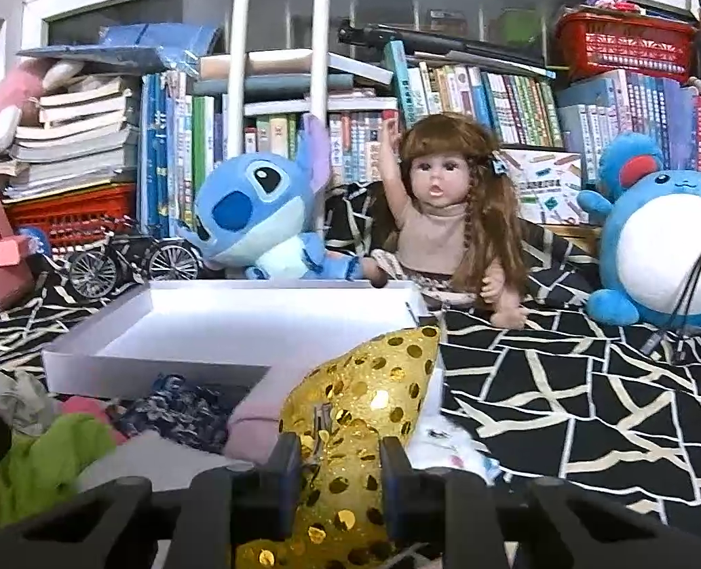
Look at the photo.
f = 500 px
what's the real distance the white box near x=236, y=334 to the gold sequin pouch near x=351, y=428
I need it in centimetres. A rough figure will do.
34
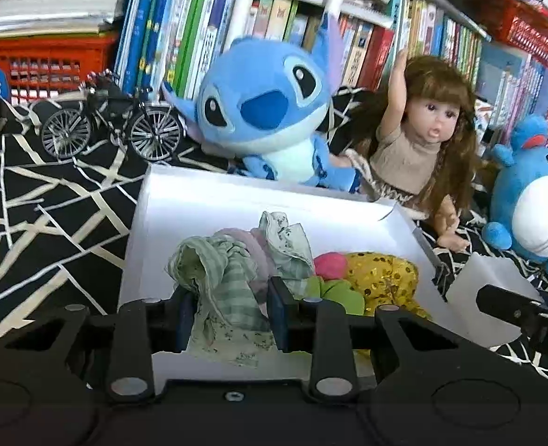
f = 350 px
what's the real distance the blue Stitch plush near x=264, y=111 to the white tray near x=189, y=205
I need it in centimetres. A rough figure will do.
12
